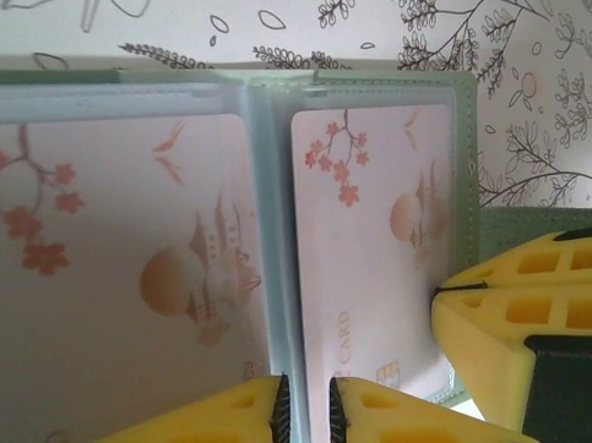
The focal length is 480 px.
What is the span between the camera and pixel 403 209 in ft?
0.415

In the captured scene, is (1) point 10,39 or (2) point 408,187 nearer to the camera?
(1) point 10,39

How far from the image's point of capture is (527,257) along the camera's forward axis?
5.14 inches

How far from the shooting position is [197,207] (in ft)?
0.301

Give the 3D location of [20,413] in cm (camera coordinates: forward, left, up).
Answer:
(7.8, 4.5, -3.2)

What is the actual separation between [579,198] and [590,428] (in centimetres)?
12.5

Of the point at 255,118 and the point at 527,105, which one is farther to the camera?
the point at 527,105

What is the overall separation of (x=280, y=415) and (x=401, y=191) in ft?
0.219

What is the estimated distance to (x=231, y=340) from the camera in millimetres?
98

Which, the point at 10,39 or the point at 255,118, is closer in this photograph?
the point at 10,39

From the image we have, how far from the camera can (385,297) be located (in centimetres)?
12.5

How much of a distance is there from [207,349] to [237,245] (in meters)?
0.021

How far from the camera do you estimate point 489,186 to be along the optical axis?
0.525 feet

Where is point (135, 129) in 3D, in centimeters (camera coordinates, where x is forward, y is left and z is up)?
(8.6, 2.9, 1.7)

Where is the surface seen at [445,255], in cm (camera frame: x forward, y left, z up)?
(14.0, -4.4, -1.0)

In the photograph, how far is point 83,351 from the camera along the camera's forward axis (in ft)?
0.270

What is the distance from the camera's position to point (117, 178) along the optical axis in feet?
0.275

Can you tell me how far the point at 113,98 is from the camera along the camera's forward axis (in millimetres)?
85

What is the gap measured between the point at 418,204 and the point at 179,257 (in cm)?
6.9

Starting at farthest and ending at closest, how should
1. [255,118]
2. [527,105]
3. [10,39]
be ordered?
1. [527,105]
2. [255,118]
3. [10,39]

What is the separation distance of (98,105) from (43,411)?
5.3cm

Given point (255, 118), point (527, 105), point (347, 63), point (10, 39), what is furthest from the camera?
point (527, 105)
